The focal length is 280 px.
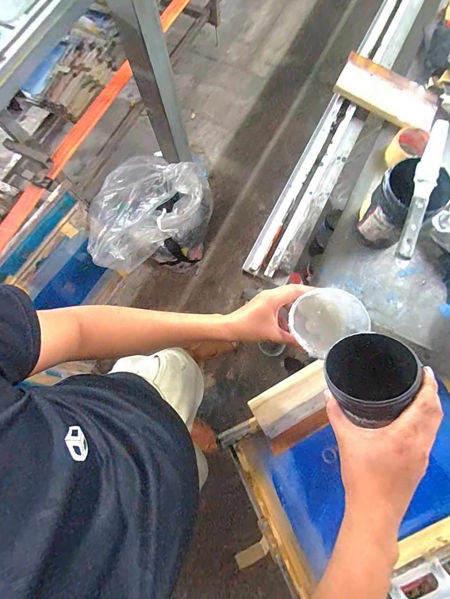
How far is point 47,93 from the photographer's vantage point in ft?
3.75

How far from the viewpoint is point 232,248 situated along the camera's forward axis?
1.42 m

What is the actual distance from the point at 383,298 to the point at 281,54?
164.7 cm

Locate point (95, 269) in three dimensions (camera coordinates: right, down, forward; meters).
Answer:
(-0.578, -0.140, 1.284)

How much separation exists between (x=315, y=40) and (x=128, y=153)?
116.3 cm

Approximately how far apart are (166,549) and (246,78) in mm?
1849

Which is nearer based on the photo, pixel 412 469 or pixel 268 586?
pixel 412 469

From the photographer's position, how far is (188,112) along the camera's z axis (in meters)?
1.49

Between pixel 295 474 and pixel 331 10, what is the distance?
6.964ft

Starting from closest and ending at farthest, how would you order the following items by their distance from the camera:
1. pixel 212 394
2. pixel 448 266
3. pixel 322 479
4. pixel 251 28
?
pixel 448 266 < pixel 322 479 < pixel 212 394 < pixel 251 28

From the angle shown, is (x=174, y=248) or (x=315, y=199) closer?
(x=315, y=199)

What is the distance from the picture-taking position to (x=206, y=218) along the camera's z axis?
1.34 m

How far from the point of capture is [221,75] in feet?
4.77

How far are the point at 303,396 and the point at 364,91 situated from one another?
0.69 m

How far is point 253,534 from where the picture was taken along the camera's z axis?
0.61 metres

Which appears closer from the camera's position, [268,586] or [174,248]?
[268,586]

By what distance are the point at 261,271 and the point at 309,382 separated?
10.46 inches

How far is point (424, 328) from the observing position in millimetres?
556

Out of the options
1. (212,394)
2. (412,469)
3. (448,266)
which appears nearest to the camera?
(412,469)

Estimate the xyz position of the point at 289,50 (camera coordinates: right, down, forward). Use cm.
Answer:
(35.7, -139.1, 152.0)

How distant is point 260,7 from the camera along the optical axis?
1496 millimetres

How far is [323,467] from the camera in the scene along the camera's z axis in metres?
0.62

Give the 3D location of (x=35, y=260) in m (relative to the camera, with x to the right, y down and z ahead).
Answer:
(-0.803, -0.169, 1.219)
